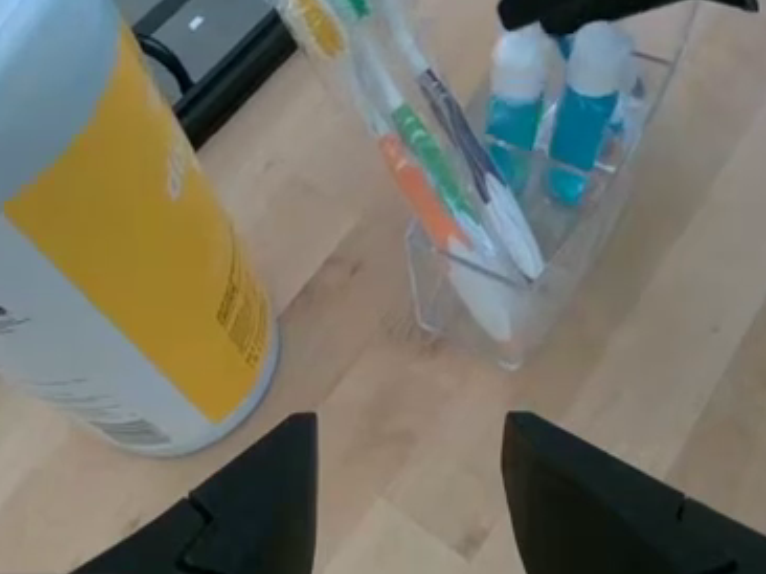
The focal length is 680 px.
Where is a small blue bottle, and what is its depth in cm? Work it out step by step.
Location: (601, 47)
Opposite edges: (559, 105), (609, 120)
Size in pixels = sqrt((609 - 559)**2 + (120 - 105)**2) = 52 px
Physical size ~ 2.1 cm
Depth = focal length * physical size / size in pixels = 680 * 2.1 / 52 = 27.5 cm
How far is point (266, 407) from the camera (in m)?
0.320
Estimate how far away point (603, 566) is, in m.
0.073
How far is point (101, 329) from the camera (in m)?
0.208
